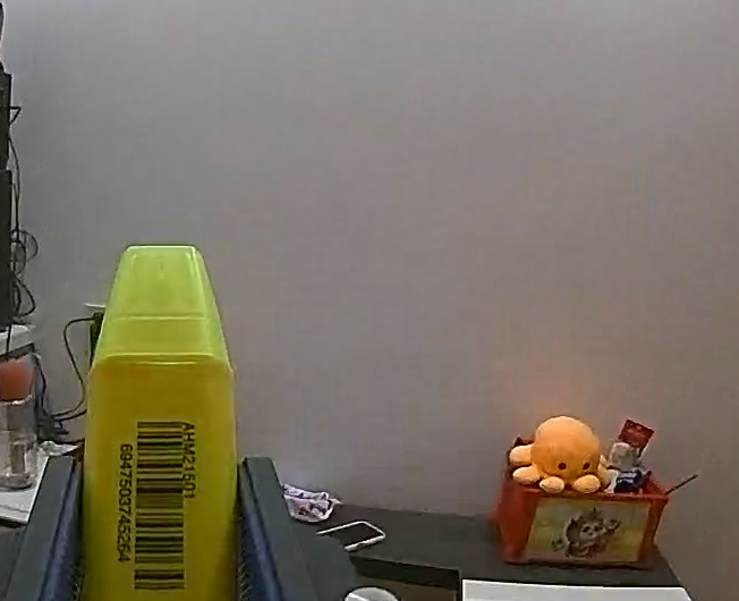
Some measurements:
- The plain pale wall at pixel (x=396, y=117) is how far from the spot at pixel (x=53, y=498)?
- Around 1.4 m.
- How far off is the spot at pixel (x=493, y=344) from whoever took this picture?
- Maybe 1.5 m.
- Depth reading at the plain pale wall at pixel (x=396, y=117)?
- It's roughly 1.4 m from the lens.
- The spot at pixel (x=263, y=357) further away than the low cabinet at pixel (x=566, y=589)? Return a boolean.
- true
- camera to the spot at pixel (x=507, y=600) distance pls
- The spot at pixel (x=507, y=600) sits about 1.2 m away.
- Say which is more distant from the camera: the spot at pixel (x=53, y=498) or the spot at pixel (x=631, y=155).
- The spot at pixel (x=631, y=155) is the farther one.
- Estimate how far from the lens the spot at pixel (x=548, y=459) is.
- 1.3 m or so.
